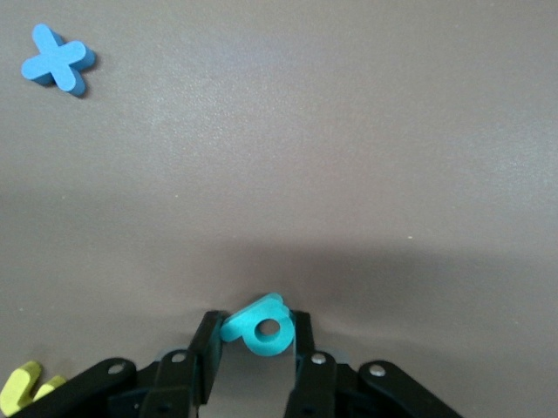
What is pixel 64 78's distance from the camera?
14.9 centimetres

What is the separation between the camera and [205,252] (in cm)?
15.9

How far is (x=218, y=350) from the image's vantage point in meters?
0.153

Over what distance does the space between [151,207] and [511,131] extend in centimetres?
17.0

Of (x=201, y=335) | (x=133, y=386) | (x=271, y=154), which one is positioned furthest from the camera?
(x=271, y=154)

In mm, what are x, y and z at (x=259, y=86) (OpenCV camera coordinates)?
(-10, -57, 155)

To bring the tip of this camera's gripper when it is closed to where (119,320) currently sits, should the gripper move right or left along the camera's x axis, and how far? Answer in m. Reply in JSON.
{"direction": "left", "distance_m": 0.067}

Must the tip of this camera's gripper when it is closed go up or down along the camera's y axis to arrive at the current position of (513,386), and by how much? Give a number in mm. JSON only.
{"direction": "down", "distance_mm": 24}

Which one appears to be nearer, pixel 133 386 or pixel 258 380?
pixel 133 386

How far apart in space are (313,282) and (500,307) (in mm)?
88

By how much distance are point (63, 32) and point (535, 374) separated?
0.897ft

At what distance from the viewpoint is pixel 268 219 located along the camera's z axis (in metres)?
0.157

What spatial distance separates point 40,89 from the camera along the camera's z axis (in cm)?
15.7

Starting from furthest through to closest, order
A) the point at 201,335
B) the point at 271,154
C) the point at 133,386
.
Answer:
the point at 271,154 → the point at 201,335 → the point at 133,386

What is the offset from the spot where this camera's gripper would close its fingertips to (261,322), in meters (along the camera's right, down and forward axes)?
(0.001, -0.007, -0.005)

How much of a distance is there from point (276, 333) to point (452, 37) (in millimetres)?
157

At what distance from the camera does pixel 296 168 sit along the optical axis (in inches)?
6.14

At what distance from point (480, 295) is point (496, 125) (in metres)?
0.079

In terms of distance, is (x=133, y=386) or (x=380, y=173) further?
(x=380, y=173)

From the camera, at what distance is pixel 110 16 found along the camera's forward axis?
0.508ft

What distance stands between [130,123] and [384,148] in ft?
0.389

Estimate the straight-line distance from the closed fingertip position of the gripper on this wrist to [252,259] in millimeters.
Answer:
37

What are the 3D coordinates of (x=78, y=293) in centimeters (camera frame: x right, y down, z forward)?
(-9.8, 4.0, 16.2)

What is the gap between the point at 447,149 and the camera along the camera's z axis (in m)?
0.153

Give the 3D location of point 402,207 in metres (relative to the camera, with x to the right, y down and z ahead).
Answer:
(0.056, -0.001, 0.155)

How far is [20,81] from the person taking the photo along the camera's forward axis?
0.157 meters

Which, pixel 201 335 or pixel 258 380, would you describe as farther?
pixel 258 380
